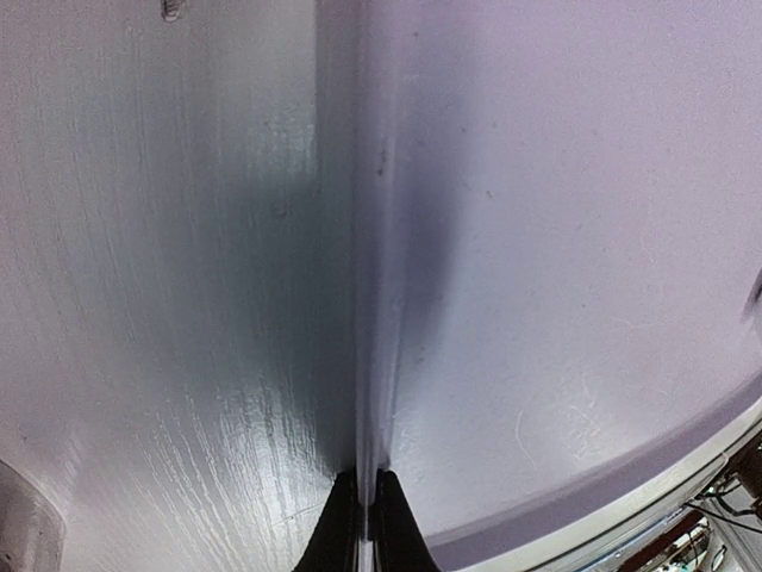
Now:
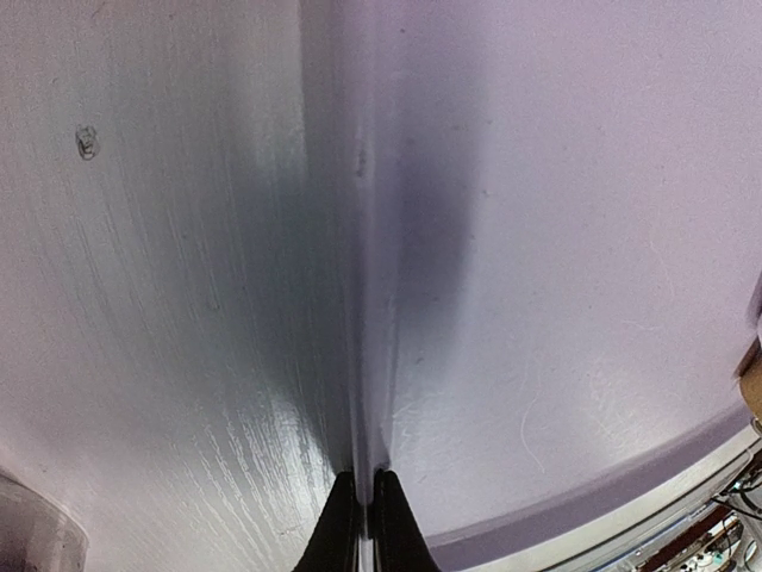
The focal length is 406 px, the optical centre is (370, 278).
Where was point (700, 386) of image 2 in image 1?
[697, 370]
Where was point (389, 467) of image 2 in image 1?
on the gripper
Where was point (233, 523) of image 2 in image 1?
[235, 506]
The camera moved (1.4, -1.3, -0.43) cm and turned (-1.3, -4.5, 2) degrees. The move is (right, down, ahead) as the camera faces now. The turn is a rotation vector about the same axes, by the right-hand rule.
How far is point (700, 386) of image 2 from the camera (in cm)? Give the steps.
Match in image 1: (697, 370)
Lens distortion: too large to triangulate
Depth by eye ≈ 12.2 cm
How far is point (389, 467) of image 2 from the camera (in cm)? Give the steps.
Match in image 1: it moves with the camera, so can't triangulate
Depth by eye ≈ 9.4 cm
